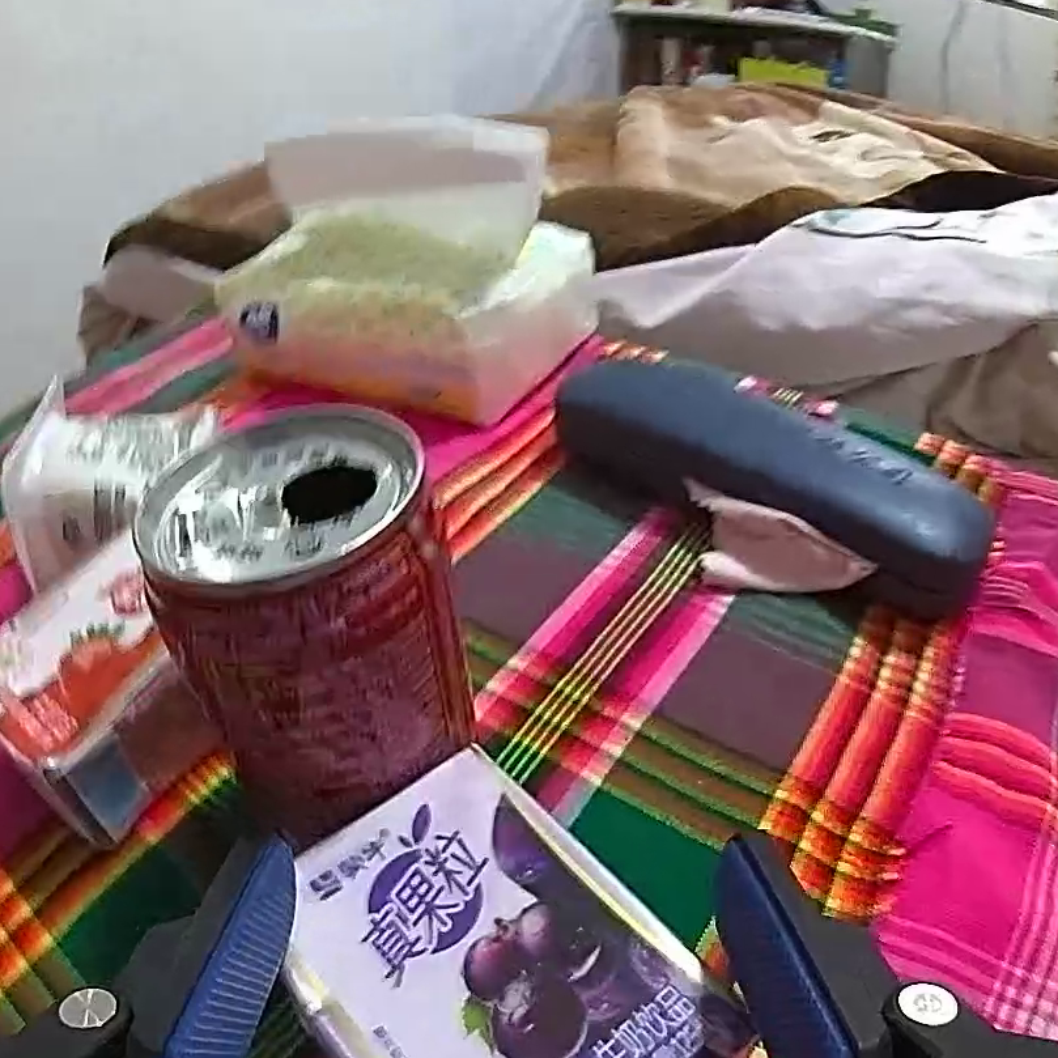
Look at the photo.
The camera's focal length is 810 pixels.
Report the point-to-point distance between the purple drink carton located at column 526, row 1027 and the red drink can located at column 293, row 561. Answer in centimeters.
7.2 centimetres
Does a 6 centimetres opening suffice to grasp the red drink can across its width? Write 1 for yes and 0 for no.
1
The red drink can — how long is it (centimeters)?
6.9 centimetres
